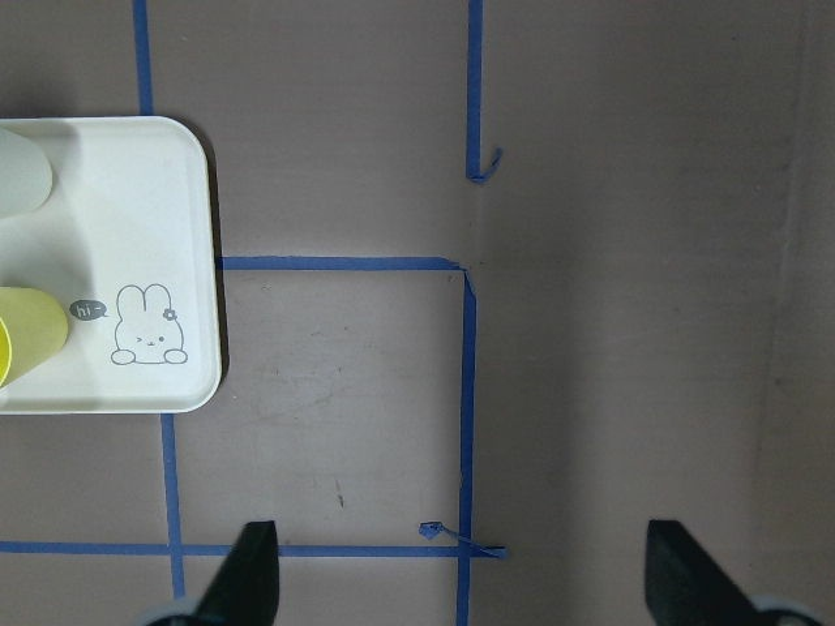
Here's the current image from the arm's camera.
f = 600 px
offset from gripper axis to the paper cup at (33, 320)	Left: 284mm / up: 25mm.
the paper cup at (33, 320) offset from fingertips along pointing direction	262mm.
